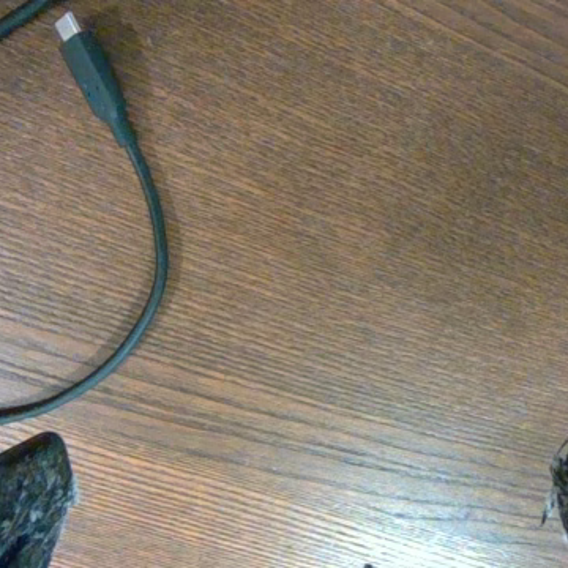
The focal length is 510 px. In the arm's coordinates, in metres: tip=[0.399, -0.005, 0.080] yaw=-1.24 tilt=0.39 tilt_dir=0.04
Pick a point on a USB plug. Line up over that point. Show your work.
USB plug: pixel (84, 56)
Spot straight below the gripper: (294, 359)
Offset right in the image ≈ -0.066 m
Offset up in the image ≈ 0.099 m
Image right, in the arm's axes = (cos(yaw), sin(yaw)) = (cos(-1.24), sin(-1.24)) = (0.325, -0.946)
Image up, in the arm's axes = (-sin(yaw), cos(yaw)) = (0.946, 0.325)
Move = offset right × image right + offset up × image up = -0.066 × (0.325, -0.946) + 0.099 × (0.946, 0.325) = (0.072, 0.095) m
New position = tip + move = (0.399, -0.005) + (0.072, 0.095) = (0.471, 0.090) m
Length of the move = √(0.072² + 0.095²) = 0.119 m
Lined up to begin with (within 0.02 m)? 0.119 ≥ 0.02, so no
